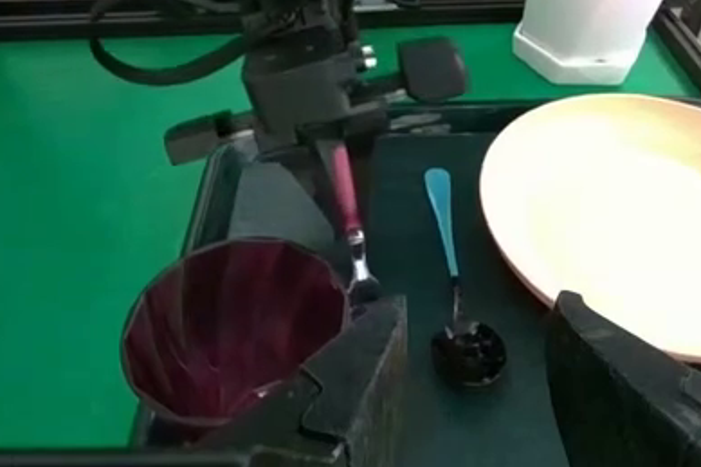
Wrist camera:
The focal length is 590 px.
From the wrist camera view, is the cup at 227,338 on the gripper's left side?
Yep

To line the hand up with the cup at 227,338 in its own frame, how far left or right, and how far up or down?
Left: 109 mm, down: 94 mm

